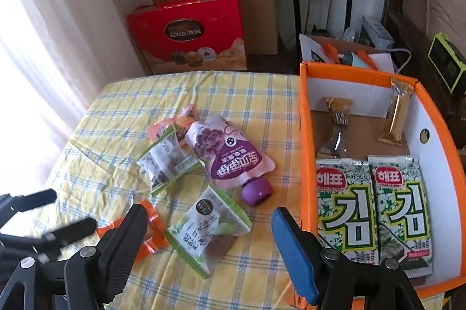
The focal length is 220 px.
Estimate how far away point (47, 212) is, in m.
0.27
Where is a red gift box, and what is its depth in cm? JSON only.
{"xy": [188, 31], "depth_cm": 55.9}
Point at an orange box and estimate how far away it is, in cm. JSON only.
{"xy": [305, 133], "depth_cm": 17.4}
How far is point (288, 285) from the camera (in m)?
0.17
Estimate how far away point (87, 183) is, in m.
0.29
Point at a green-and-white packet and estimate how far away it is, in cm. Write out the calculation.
Location: (210, 231)
Edges: (187, 210), (228, 248)
Apparent span = √((228 - 187)² + (248 - 210)²) = 56 px
Actual span ≈ 5.4 cm
Distance = focal length × actual span / apparent span = 220 × 5.4 / 56 = 21.2 cm
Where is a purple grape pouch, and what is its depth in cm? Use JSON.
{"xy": [225, 155], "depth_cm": 24.4}
